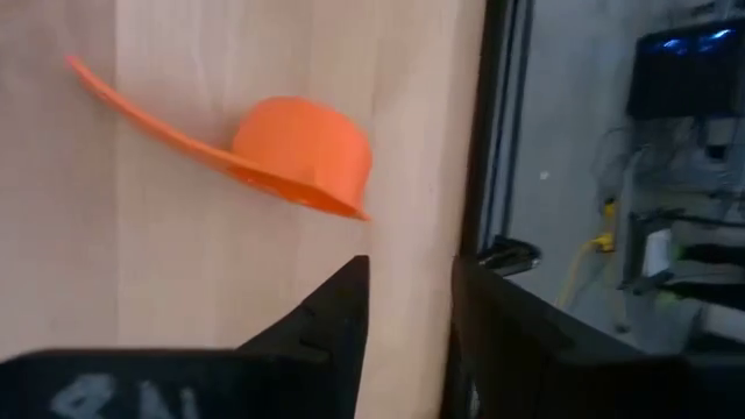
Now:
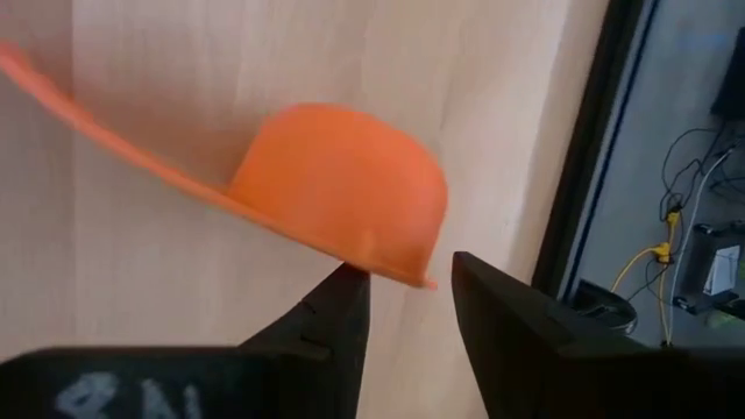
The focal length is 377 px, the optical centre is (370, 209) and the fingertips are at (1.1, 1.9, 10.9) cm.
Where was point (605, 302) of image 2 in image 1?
[516, 248]
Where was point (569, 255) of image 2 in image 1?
[481, 215]
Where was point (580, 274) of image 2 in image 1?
[493, 230]
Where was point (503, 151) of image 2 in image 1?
[420, 134]
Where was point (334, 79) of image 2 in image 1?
[292, 82]
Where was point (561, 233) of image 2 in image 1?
[474, 199]
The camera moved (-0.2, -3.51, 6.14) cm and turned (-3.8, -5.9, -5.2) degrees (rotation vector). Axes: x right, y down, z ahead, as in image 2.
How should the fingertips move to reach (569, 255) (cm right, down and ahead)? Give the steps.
In image 1: (481, 215)
Lens distortion: small
Corrected for the turn = (481, 215) rotated by (3.8, 5.9, 5.2) degrees = (525, 202)
Parallax in y = 202 − 255 = -53 px
Pixels from centre = 202 − 209 = -7 px
Depth = (focal length × move down − pixels from centre × move ahead) / parallax = (377 × (-3.51) − (-7) × 6.14) / (-53) = (-1323.27 − (-42.98)) / (-53) = -1280.29 / (-53) = 24.2 cm
Right of the camera = (x − centre x) × depth / focal length = (569 − 370) × 24.2 / 377 = 12.8 cm
Down from the camera = (y − centre y) × depth / focal length = (255 − 209) × 24.2 / 377 = 3.0 cm
From the fingertips = (right, down, depth) − fingertips = (12.8, 3.0, 24.2) − (1.1, 1.9, 10.9) = (11.7, 1.1, 13.3) cm
Would closing now pinch that exact spot? no
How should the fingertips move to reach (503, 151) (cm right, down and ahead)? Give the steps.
In image 1: (420, 134)
Lens distortion: small
Corrected for the turn = (420, 134) rotated by (3.8, 5.9, 5.2) degrees = (469, 113)
Parallax in y = 113 − 151 = -38 px
Pixels from centre = 113 − 209 = -96 px
Depth = (focal length × move down − pixels from centre × move ahead) / parallax = (377 × (-3.51) − (-96) × 6.14) / (-38) = (-1323.27 − (-589.44)) / (-38) = -733.83 / (-38) = 19.3 cm
Right of the camera = (x − centre x) × depth / focal length = (503 − 370) × 19.3 / 377 = 6.8 cm
Down from the camera = (y − centre y) × depth / focal length = (151 − 209) × 19.3 / 377 = -3.0 cm
From the fingertips = (right, down, depth) − fingertips = (6.8, -3.0, 19.3) − (1.1, 1.9, 10.9) = (5.7, -4.9, 8.4) cm
Would closing now pinch that exact spot? no
